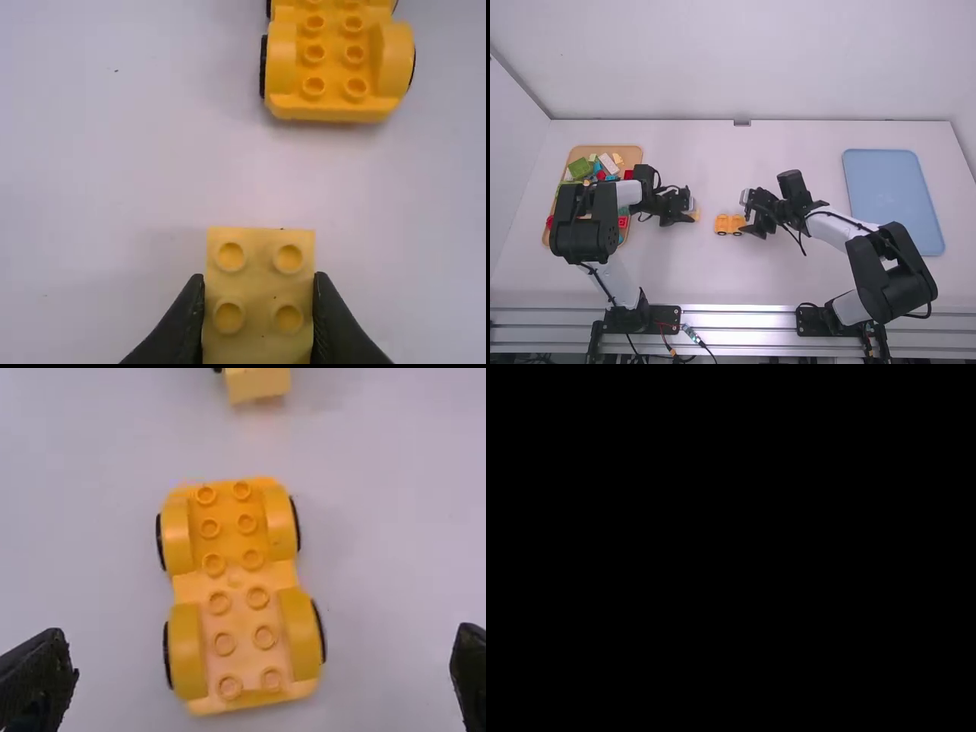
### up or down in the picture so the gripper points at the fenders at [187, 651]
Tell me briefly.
Down, in its own frame.

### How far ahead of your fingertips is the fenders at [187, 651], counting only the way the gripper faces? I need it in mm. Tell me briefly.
About 40 mm.

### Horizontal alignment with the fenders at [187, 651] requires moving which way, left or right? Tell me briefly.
Left, no doubt.

